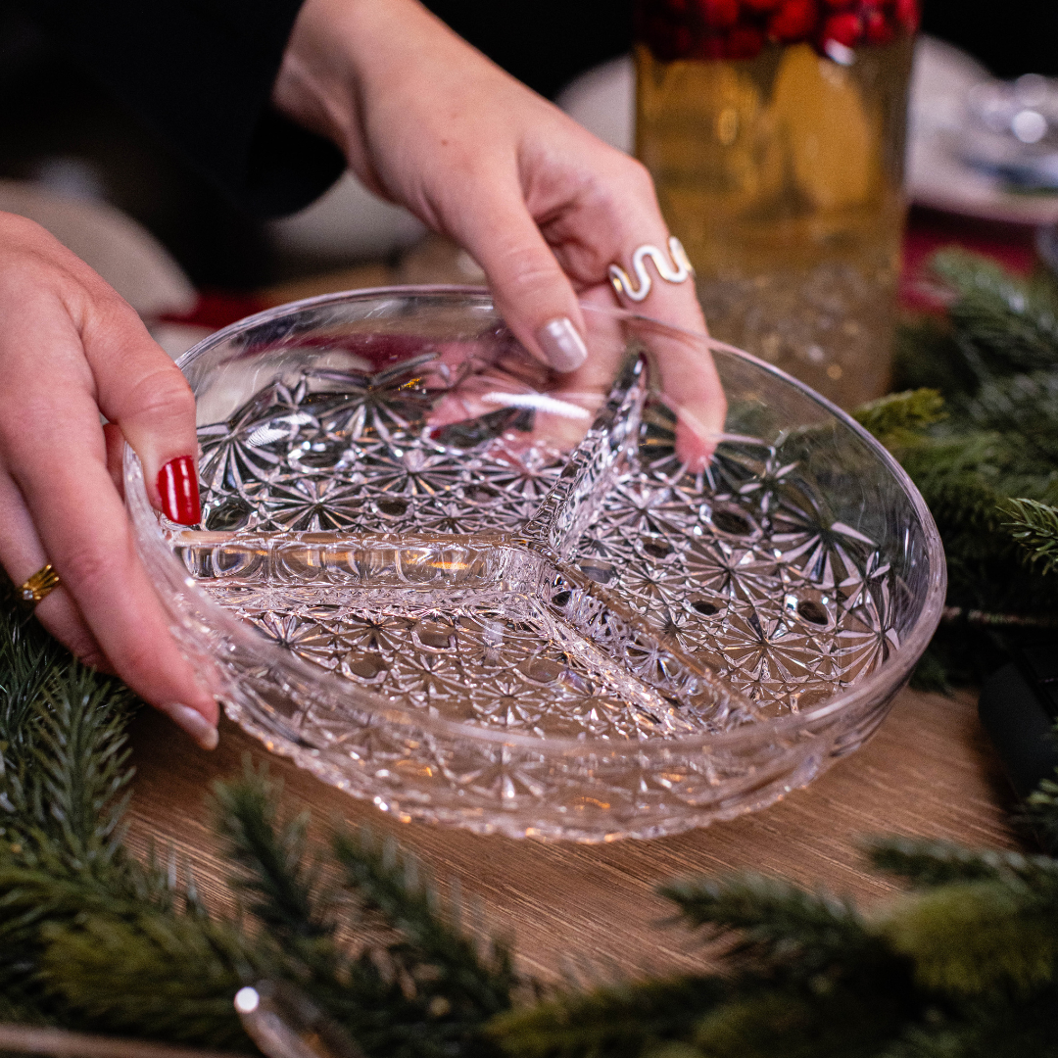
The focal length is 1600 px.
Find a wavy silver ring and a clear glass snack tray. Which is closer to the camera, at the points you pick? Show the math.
Wavy silver ring: pixel (645, 275), depth ≈ 43.9 cm
Clear glass snack tray: pixel (538, 567), depth ≈ 38.6 cm
Compare the depths: 38.6 < 43.9
Answer: clear glass snack tray
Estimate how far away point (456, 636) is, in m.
0.36
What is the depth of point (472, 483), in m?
0.40
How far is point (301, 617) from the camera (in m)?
0.36
